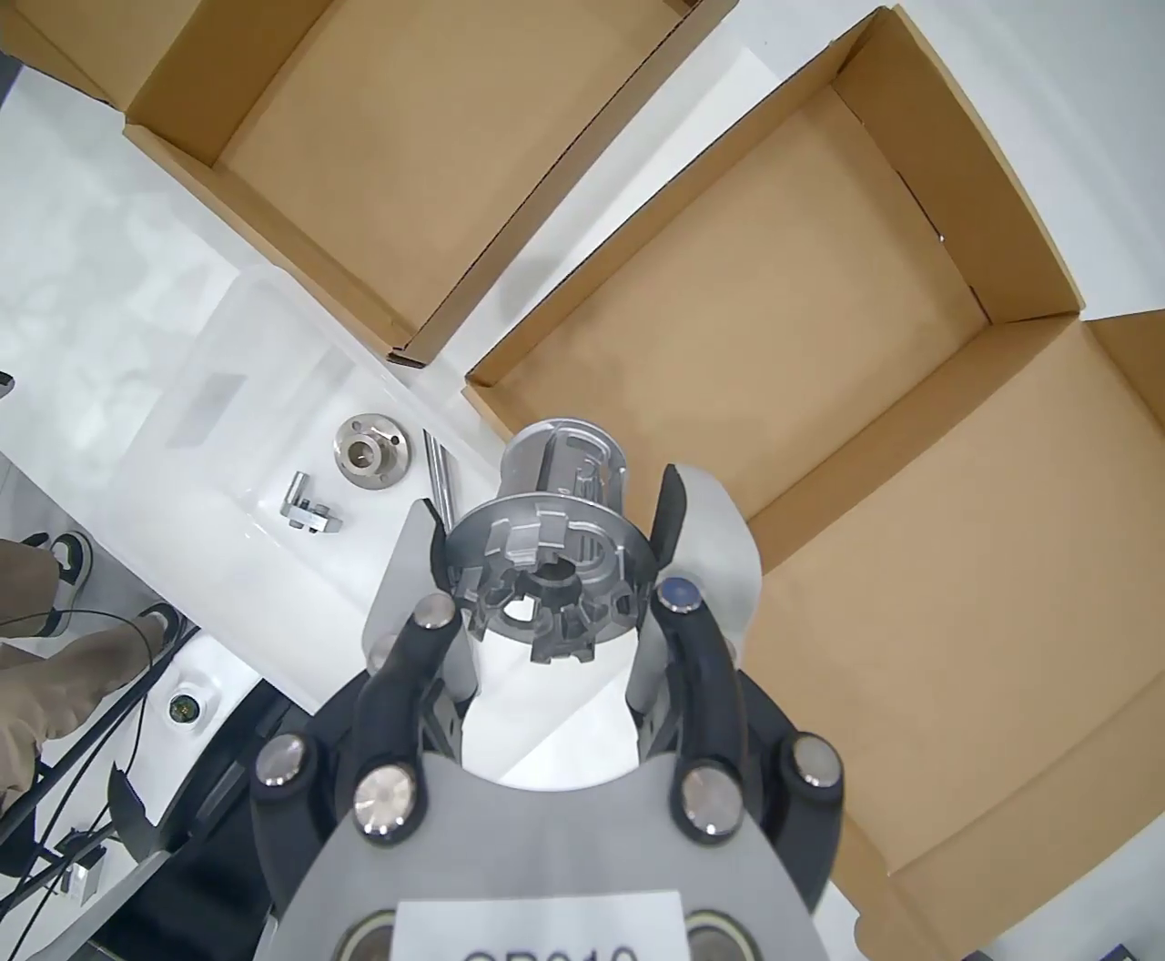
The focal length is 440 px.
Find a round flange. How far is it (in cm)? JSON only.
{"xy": [369, 453], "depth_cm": 32.5}
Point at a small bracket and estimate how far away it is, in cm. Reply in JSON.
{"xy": [304, 510], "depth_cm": 32.3}
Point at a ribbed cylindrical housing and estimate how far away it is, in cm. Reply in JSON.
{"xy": [561, 545], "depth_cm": 10.3}
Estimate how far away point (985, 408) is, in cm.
24.9
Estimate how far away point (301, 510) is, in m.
0.323
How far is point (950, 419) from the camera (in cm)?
25.8
